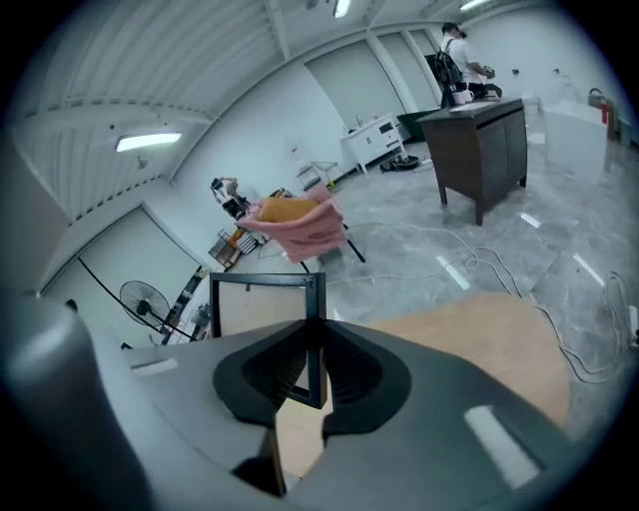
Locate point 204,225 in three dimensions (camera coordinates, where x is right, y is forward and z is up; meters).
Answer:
(-3.376, 3.916, 0.834)

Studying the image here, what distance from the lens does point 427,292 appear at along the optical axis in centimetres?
83.5

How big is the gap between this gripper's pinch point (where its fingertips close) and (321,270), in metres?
1.491

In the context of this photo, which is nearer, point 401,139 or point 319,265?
point 319,265

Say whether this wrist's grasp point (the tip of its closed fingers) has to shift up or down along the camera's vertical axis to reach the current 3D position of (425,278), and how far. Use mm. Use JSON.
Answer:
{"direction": "down", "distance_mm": 125}

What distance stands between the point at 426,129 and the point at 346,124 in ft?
9.881

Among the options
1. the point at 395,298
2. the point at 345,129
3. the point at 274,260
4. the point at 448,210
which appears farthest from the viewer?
the point at 345,129

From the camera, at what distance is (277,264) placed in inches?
92.15

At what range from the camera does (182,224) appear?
10.614 ft

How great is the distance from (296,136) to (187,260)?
4104 mm

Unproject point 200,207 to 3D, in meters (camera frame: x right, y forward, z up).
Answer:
(-3.421, 3.724, 1.344)

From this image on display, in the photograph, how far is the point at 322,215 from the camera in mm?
1069

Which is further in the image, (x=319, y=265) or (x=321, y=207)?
(x=319, y=265)

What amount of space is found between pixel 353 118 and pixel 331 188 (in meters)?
1.823

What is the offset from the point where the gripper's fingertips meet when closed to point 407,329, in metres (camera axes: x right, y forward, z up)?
(0.272, 0.272, -0.172)

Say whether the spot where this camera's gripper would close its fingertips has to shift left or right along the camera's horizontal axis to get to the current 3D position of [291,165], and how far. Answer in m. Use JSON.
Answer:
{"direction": "left", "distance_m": 0.622}

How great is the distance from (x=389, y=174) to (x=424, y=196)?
1.167 metres

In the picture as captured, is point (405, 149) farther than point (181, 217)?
No

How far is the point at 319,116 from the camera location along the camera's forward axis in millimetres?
2742

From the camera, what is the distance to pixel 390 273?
109.6 cm

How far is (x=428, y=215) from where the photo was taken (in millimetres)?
1255

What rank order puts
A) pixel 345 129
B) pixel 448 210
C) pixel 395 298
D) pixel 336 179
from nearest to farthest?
pixel 395 298
pixel 448 210
pixel 345 129
pixel 336 179

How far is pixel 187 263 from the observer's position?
3236 mm

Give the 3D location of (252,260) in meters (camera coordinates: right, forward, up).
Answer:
(-1.438, 3.219, -0.180)

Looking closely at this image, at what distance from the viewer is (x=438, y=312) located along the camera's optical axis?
35.3 centimetres

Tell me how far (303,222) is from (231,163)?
11.653 feet

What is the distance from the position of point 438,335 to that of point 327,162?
3.562m
